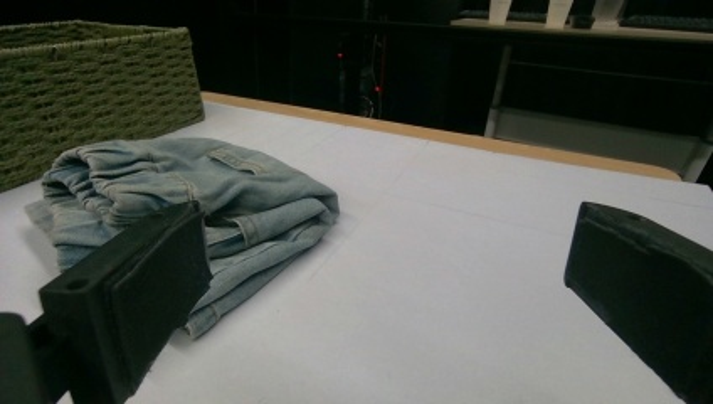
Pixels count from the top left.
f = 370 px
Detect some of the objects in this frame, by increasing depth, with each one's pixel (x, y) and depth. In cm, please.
folded blue denim jeans: [261, 212], 26.0 cm
green woven basket: [64, 85], 36.8 cm

